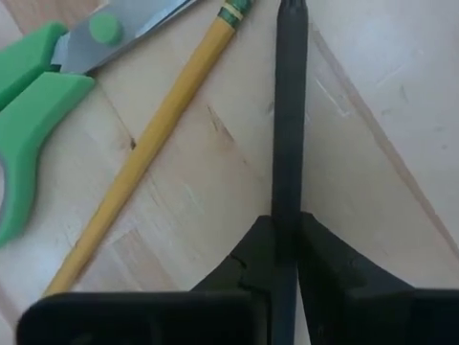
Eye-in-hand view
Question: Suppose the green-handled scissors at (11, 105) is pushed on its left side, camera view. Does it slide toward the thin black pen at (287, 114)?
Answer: yes

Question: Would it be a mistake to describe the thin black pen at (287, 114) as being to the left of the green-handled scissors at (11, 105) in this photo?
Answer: yes

